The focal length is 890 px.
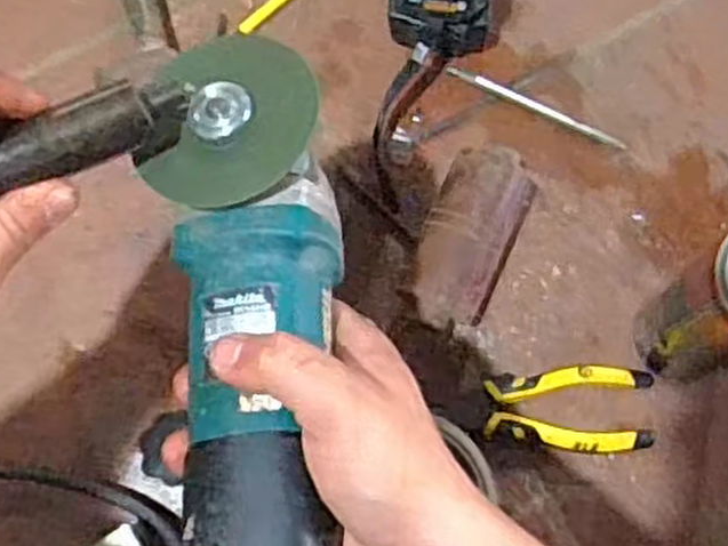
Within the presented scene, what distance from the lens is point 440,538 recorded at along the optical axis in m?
0.354

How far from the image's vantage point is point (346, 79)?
68.4 cm

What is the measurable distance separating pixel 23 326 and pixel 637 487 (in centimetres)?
44.1

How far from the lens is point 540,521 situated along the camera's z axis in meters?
0.600

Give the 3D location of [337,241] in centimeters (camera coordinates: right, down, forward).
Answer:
(-1.2, -1.5, 41.7)

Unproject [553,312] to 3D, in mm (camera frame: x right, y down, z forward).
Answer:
(136, 28, 630)

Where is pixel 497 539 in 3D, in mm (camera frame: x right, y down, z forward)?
(54, 106, 358)

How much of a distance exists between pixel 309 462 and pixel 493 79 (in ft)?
1.306

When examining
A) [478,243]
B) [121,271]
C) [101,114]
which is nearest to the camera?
[101,114]

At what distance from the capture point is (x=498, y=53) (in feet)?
2.213

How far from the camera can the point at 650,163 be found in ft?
2.133

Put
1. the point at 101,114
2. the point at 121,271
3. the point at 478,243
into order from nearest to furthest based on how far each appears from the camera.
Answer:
the point at 101,114, the point at 478,243, the point at 121,271

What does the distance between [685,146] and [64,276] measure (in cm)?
46.7

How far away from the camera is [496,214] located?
1.963 ft

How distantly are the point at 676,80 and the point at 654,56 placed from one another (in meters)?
0.026

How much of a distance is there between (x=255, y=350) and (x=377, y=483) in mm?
71

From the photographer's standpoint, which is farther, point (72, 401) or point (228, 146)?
point (72, 401)

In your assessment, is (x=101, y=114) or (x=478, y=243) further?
(x=478, y=243)

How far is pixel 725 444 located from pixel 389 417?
0.344 m

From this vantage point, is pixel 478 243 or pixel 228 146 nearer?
pixel 228 146

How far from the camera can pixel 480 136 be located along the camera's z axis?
0.664m

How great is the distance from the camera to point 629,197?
0.646m

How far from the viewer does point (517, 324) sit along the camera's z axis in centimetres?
63.0
